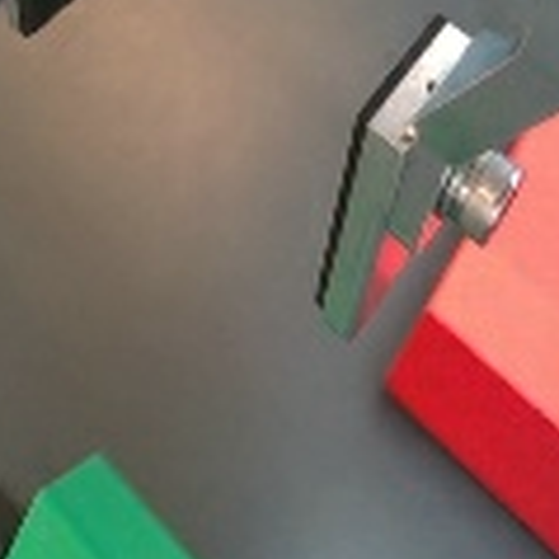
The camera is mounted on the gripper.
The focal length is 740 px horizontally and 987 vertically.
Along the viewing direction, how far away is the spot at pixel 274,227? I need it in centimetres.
30.6 cm
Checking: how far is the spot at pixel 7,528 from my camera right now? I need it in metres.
0.200 m
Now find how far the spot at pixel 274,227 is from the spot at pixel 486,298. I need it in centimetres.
9.1 cm
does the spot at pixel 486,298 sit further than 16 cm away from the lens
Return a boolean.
true
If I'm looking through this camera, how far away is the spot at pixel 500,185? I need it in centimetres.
11.8 cm
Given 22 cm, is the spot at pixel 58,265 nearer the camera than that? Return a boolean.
false
